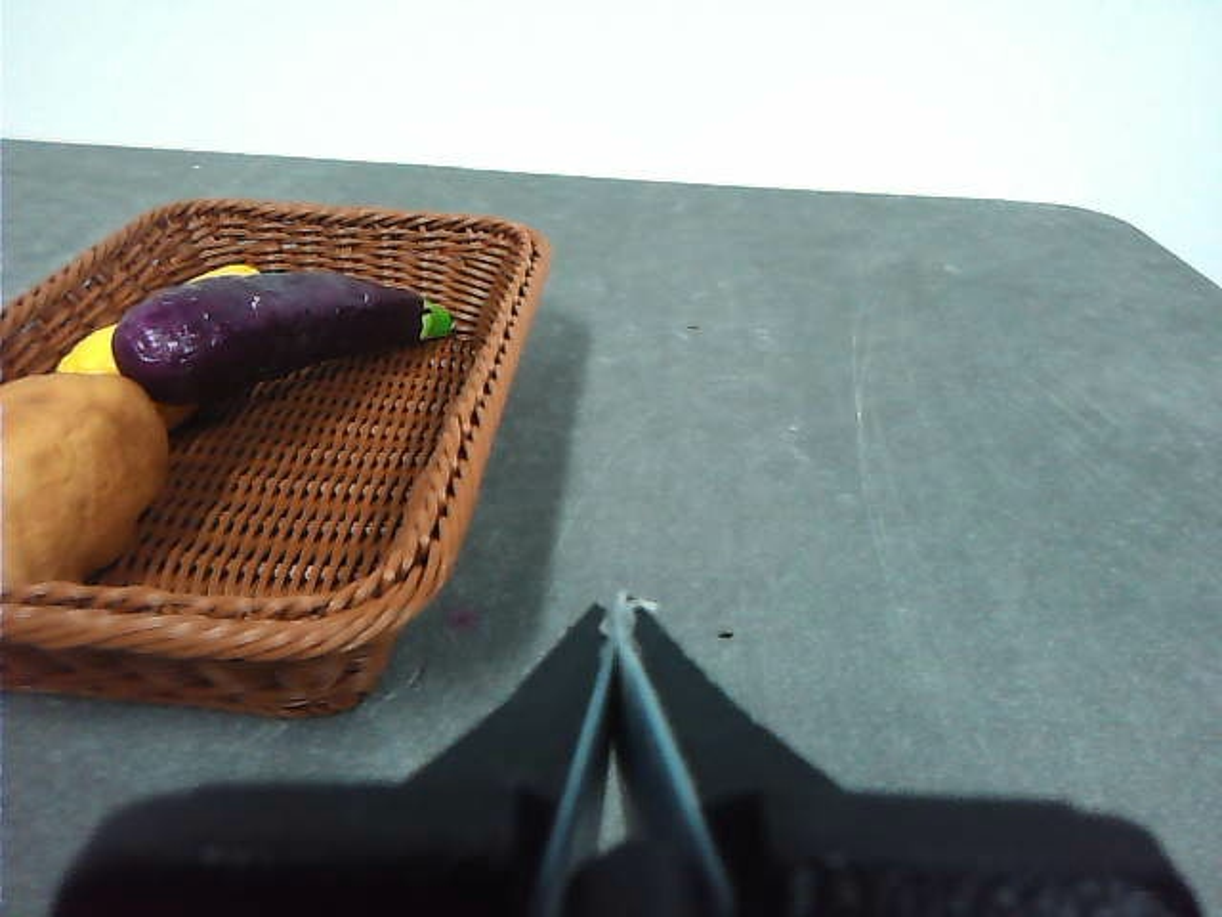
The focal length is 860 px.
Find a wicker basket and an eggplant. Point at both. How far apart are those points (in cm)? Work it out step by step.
Wicker basket: pixel (302, 530), depth ≈ 28.9 cm
Eggplant: pixel (205, 339), depth ≈ 28.3 cm
Offset in the image plane ≈ 7.0 cm
Depth offset = 28.9 - 28.3 = 0.6 cm
Straight-line distance = √(offset in the image plane² + depth offset²) = √(7.0² + 0.6²) = 7.0 cm
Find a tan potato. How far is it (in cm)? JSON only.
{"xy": [86, 444], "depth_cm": 24.2}
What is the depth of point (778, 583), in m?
0.31
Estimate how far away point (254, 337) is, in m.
0.30
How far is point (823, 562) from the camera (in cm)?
31.7
